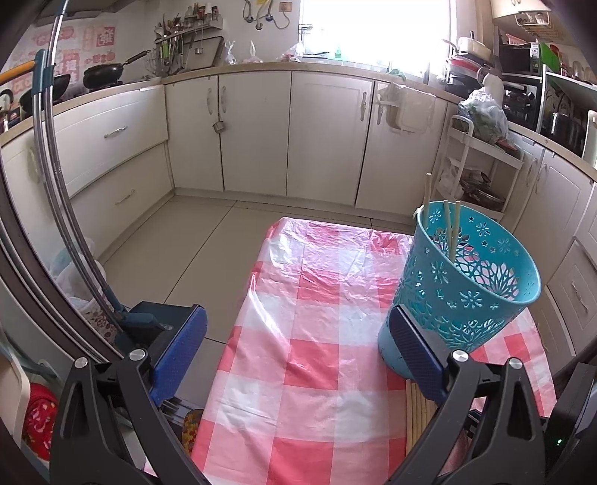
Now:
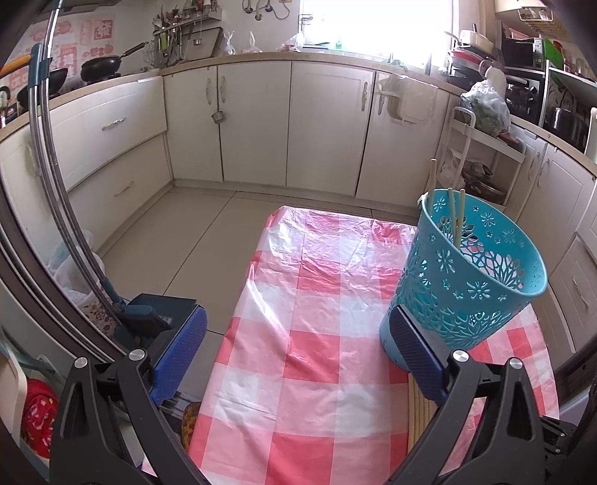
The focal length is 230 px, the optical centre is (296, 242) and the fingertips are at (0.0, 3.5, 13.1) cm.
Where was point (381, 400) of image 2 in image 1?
[379, 406]
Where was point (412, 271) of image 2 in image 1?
[408, 282]
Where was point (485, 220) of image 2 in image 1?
[480, 230]
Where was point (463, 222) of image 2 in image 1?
[459, 233]
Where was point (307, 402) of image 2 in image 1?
[307, 408]
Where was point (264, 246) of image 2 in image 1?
[265, 257]
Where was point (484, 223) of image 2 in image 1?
[480, 233]
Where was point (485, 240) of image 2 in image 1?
[480, 249]
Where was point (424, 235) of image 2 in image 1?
[420, 247]
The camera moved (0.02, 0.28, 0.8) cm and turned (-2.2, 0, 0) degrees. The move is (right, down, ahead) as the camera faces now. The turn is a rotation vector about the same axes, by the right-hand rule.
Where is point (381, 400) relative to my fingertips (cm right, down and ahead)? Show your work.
In image 1: (379, 406)
Lens distortion: too large to triangulate
Depth: about 17.5 cm
Right of the camera: about 8.3 cm
Down from the camera: about 15.5 cm
Offset = (right, down, depth) - fingertips = (8.3, 15.5, 17.5) - (0.0, 3.5, 13.1) = (8.3, 12.0, 4.4) cm
Between the fingers? no
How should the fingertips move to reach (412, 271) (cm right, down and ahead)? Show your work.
In image 1: (408, 282)
Lens distortion: too large to triangulate
Depth: about 16.3 cm
Right of the camera: about 9.1 cm
Down from the camera: about 2.3 cm
Offset = (right, down, depth) - fingertips = (9.1, 2.3, 16.3) - (0.0, 3.5, 13.1) = (9.1, -1.2, 3.2) cm
Between the fingers? no
